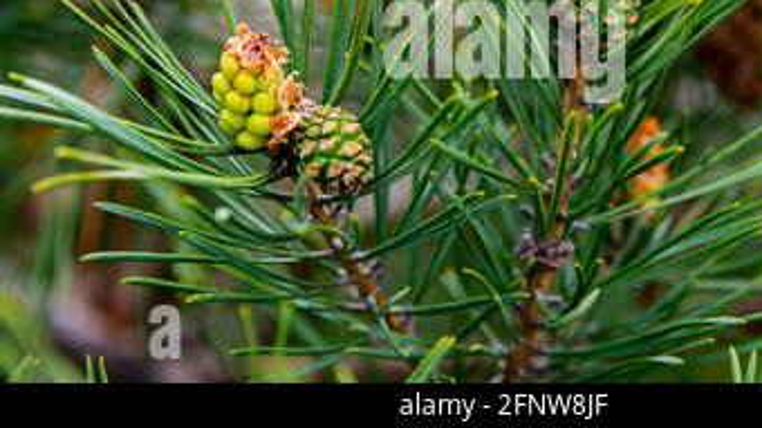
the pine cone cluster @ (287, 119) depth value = 12 in
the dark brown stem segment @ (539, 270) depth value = 14 in
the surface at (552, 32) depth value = 13 in
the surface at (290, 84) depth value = 12 in
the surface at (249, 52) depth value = 12 in
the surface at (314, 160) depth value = 12 in
